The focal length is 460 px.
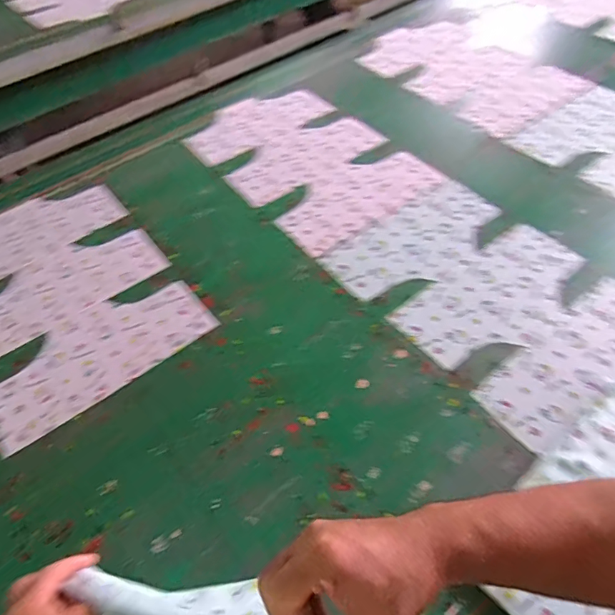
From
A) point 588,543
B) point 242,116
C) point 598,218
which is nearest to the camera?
point 588,543

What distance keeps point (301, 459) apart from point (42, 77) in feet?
4.960

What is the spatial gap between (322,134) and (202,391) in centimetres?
65.4

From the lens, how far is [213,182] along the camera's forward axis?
937mm

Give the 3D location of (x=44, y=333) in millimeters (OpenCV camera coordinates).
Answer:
(-423, 43, 729)

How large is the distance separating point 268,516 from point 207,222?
550mm

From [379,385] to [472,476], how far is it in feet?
0.543

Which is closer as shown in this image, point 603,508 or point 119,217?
point 603,508

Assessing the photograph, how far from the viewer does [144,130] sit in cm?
117.2

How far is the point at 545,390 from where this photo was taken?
0.632 m

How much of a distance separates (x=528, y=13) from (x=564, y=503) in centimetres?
152.4

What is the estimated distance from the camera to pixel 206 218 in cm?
88.1

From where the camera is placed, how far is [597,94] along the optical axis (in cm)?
109.5

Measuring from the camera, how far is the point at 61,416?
2.075 feet

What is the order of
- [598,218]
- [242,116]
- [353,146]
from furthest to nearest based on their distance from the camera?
[242,116] > [353,146] > [598,218]

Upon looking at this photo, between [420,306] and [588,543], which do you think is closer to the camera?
[588,543]

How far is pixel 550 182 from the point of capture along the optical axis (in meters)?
0.928

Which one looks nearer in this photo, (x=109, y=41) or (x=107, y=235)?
(x=107, y=235)

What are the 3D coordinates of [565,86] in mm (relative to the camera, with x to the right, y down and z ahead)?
(621, -531, 1141)

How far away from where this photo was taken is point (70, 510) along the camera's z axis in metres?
0.556

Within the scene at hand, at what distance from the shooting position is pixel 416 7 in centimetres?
175.8

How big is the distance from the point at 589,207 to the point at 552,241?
0.142 metres

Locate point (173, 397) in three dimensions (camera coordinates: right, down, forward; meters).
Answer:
(-0.192, 0.130, 0.647)
